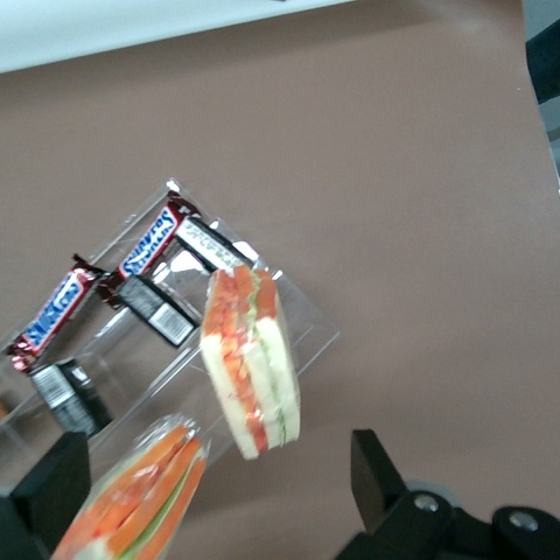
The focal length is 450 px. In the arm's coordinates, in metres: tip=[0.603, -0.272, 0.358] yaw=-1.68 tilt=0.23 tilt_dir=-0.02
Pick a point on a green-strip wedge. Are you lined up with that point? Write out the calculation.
Green-strip wedge: pixel (137, 496)
Going straight down, the gripper lands at: (243, 383)
Gap right in the image ~ -0.069 m
Gap up in the image ~ -0.071 m
Image right, in the arm's axes = (cos(yaw), sin(yaw)) = (cos(-1.68), sin(-1.68)) = (-0.109, -0.994)
Image up, in the arm's axes = (-sin(yaw), cos(yaw)) = (0.994, -0.109)
Move = gap right * image right + gap up * image up = -0.069 * (-0.109, -0.994) + (-0.071) * (0.994, -0.109) = (-0.063, 0.076) m
Goal = tip + move = (0.603, -0.272) + (-0.063, 0.076) = (0.540, -0.196) m
Length of the move = sqrt((-0.063)**2 + 0.076**2) = 0.099 m
Lined up (within 0.02 m)? 0.099 >= 0.02, so no
